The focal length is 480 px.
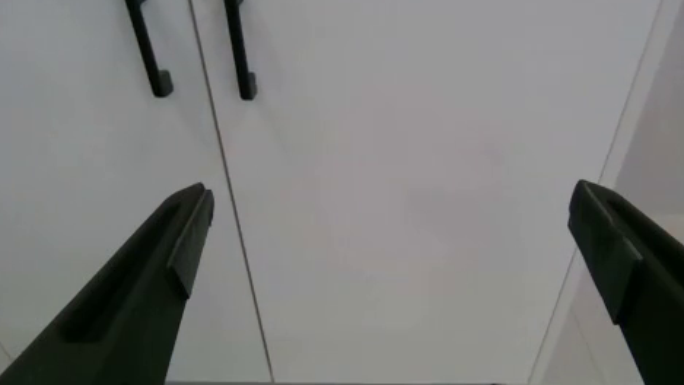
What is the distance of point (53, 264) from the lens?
1.937 ft

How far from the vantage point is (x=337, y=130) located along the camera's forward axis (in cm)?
46.8

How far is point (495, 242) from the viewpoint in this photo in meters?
0.543

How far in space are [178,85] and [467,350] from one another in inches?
19.99

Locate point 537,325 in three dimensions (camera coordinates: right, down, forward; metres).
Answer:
(0.263, 0.180, 0.620)

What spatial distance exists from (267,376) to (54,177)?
40.4 centimetres

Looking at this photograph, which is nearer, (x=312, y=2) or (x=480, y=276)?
(x=312, y=2)

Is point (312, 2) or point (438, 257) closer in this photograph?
point (312, 2)

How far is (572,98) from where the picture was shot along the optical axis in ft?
1.444

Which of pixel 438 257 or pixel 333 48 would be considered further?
pixel 438 257

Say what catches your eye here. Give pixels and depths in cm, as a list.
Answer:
- double cabinet doors [406,162]: 48.7 cm

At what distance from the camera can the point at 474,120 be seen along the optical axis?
45.6cm

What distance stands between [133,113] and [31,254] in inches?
10.17

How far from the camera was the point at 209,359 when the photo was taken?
0.691m

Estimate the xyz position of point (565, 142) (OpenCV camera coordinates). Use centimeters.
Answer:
(22.3, -5.0, 46.5)

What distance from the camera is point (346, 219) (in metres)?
0.532

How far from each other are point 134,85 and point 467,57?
30.6 centimetres

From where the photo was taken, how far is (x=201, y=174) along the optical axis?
0.504 m
